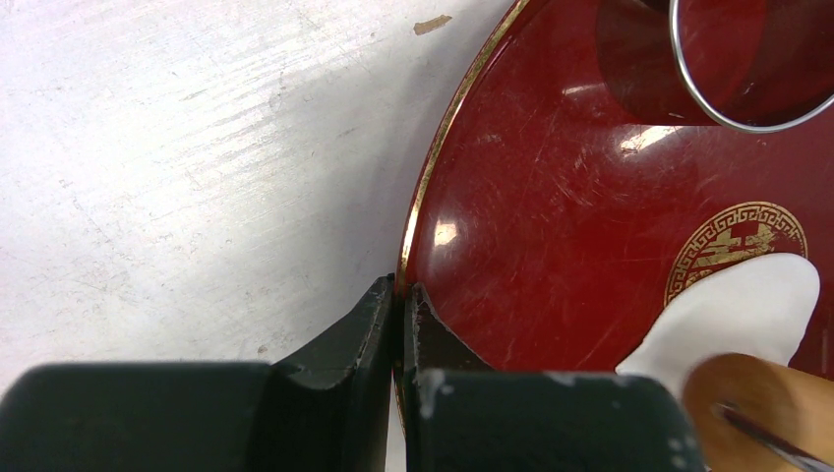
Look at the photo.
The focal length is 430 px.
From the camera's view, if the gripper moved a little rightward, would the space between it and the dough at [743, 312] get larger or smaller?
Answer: smaller
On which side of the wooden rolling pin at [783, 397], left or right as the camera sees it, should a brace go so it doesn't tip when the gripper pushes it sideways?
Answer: right
